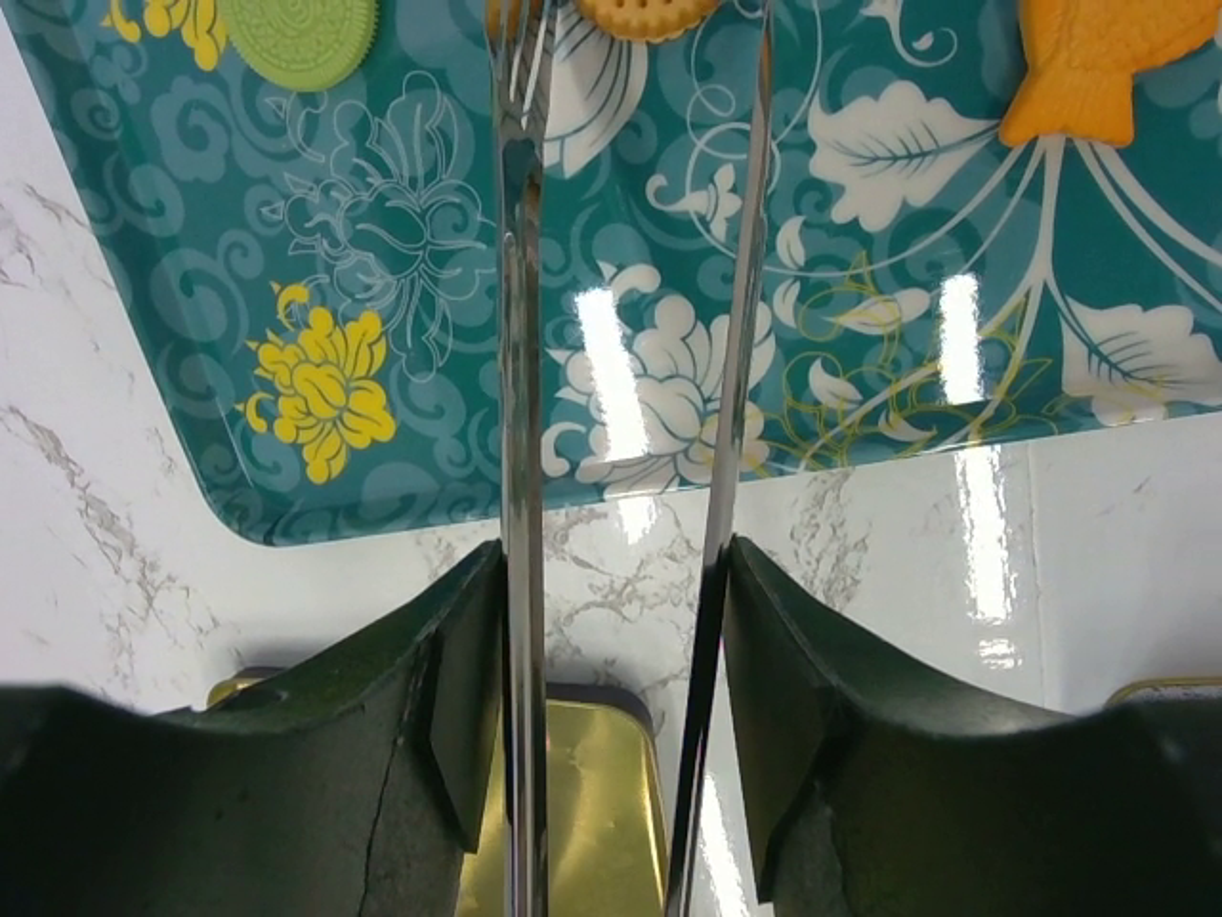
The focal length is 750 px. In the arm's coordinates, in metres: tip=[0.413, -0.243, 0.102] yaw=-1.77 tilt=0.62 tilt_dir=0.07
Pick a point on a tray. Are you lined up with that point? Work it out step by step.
Tray: at (969, 291)
Where the gripper would land if lowered vertically: (668, 447)
Gap right in the picture ≈ 0.080 m
Gap up in the picture ≈ 0.048 m
Picture right, in the arm's axes = (cos(yaw), sin(yaw)) = (cos(-1.77), sin(-1.77)) = (-0.198, -0.980)
Picture up, in the arm's axes = (-sin(yaw), cos(yaw)) = (0.980, -0.198)
Move = gap right * picture right + gap up * picture up = 0.080 * (-0.198, -0.980) + 0.048 * (0.980, -0.198) = (0.031, -0.088) m
Goal = tip + move = (0.413, -0.243) + (0.031, -0.088) = (0.444, -0.331) m
Distance to move = sqrt(0.031^2 + (-0.088)^2) = 0.093 m
Lined up (within 0.02 m)? 0.093 >= 0.02, so no
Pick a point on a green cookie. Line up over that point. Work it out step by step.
Green cookie: at (302, 46)
Where the gripper would land if lowered vertically: (668, 447)
Gap right in the picture ≈ -0.099 m
Gap up in the picture ≈ 0.113 m
Picture right, in the arm's axes = (cos(yaw), sin(yaw)) = (cos(-1.77), sin(-1.77)) = (-0.198, -0.980)
Picture up, in the arm's axes = (-sin(yaw), cos(yaw)) = (0.980, -0.198)
Move = gap right * picture right + gap up * picture up = -0.099 * (-0.198, -0.980) + 0.113 * (0.980, -0.198) = (0.130, 0.075) m
Goal = tip + move = (0.413, -0.243) + (0.130, 0.075) = (0.543, -0.168) m
Distance to move = sqrt(0.130^2 + 0.075^2) = 0.150 m
Lined up before moving (within 0.02 m)? 0.150 >= 0.02, so no
